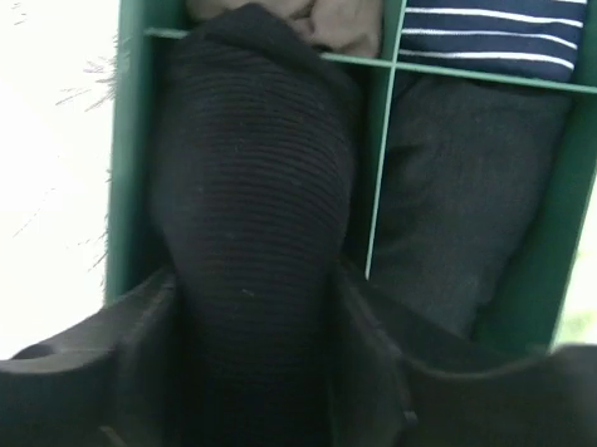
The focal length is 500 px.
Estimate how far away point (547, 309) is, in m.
0.14
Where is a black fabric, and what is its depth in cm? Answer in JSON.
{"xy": [254, 175], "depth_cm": 10.7}
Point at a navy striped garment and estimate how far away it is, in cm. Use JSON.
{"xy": [497, 4], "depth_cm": 12.7}
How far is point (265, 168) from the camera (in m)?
0.11
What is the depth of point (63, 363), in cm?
6.5
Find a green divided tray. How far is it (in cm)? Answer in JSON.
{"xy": [519, 324], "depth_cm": 15.3}
